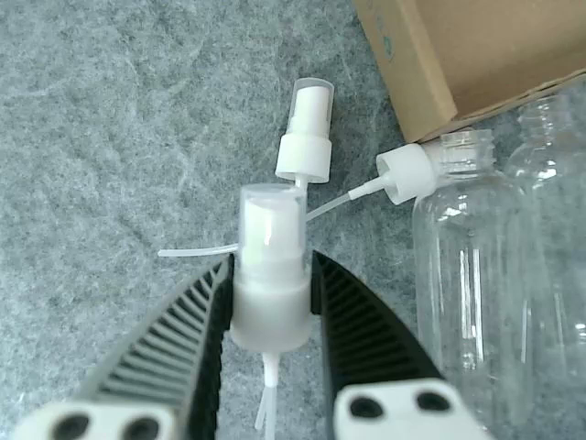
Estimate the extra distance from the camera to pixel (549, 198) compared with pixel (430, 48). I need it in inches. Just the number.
2.0
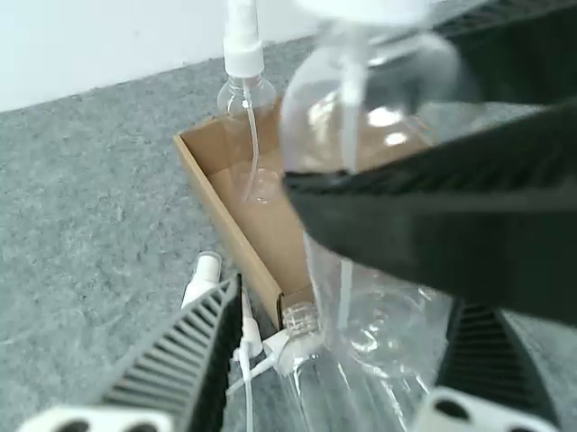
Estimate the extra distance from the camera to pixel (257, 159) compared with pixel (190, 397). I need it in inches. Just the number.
8.3
